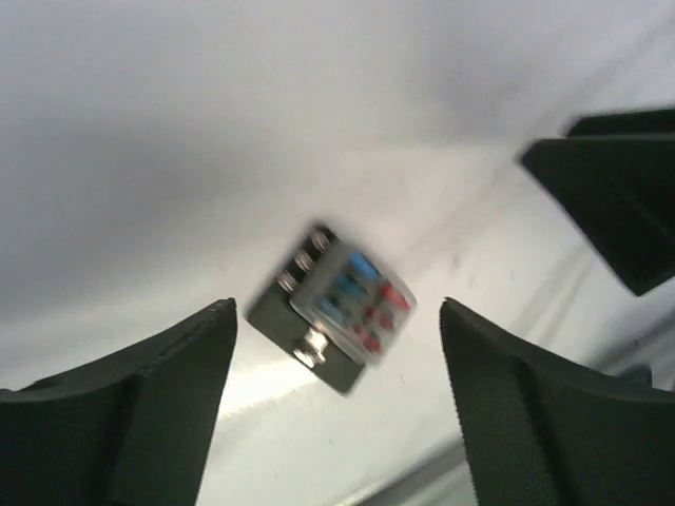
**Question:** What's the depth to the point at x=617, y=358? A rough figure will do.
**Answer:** Around 17 inches.

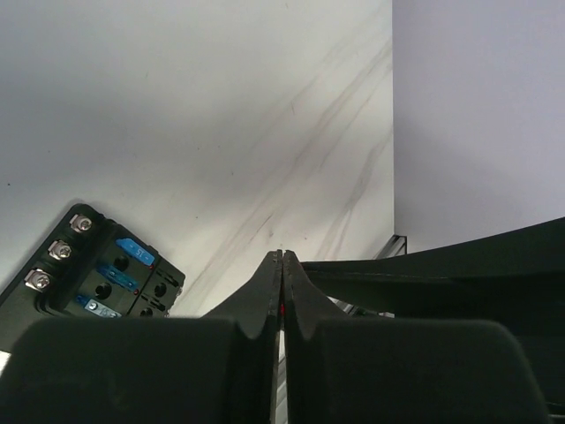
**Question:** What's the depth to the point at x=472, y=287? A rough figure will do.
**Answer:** Around 6 inches.

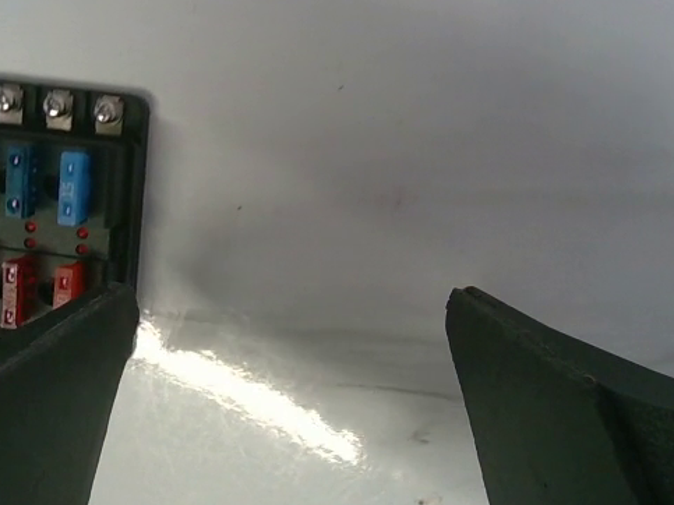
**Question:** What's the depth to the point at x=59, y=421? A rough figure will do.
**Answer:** Around 4 inches.

